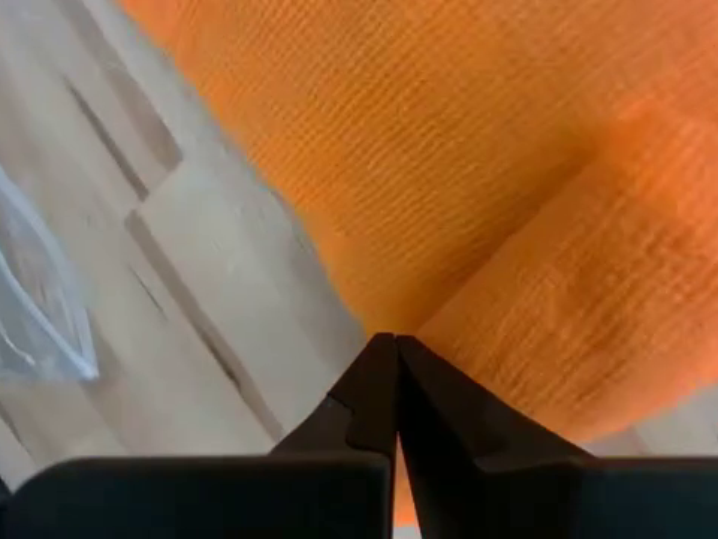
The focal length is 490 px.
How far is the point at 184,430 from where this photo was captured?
19.8 centimetres

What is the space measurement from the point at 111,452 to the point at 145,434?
3.4 cm

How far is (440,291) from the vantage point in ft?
0.41

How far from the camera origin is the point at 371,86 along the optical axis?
0.12m

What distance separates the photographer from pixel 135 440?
21.6 centimetres

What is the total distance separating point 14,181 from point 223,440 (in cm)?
13.2

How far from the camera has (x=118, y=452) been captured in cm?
22.5

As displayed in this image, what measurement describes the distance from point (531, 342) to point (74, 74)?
0.16 meters

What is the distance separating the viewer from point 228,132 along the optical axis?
0.459 ft

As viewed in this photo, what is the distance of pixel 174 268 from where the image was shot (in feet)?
0.55

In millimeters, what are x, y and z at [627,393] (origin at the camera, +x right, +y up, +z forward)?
(53, -25, 97)

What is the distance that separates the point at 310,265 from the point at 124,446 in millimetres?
148

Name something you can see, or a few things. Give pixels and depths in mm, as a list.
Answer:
- roll (642, 256): 90 mm

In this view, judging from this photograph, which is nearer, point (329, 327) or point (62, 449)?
point (329, 327)

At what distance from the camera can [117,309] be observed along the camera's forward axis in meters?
0.19

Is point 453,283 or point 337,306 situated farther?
point 337,306

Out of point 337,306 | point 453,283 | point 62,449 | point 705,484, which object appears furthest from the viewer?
point 62,449

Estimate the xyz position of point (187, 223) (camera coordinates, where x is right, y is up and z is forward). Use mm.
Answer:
(-57, 15, 159)
